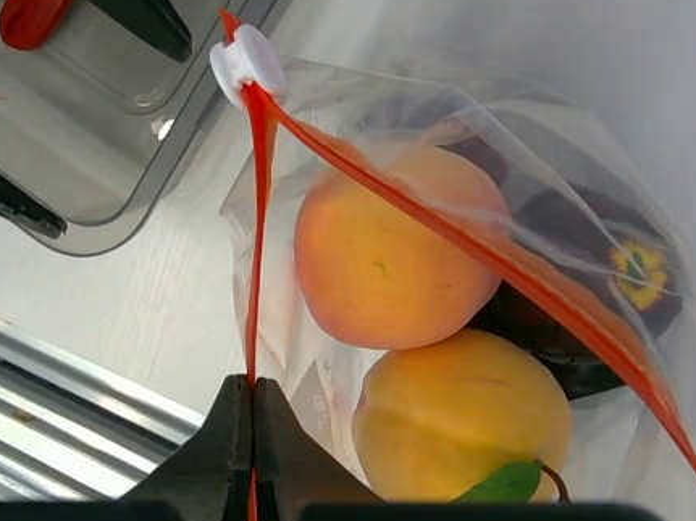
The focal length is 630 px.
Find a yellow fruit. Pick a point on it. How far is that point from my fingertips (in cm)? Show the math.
Where the fingertips would meet: at (252, 389), depth ≈ 14.9 cm
Yellow fruit: at (456, 408), depth ≈ 22.1 cm
Forward = object depth − fingertip depth = 22.1 − 14.9 = 7.2 cm
Right of the fingertips ≈ 7.0 cm
Down from the fingertips ≈ 1.6 cm
Straight-line distance = √(forward² + right² + down²) = √(7.2² + 7.0² + 1.6²) = 10.2 cm
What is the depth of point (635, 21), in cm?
30.0
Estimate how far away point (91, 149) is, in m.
0.388
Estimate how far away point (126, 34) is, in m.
0.367
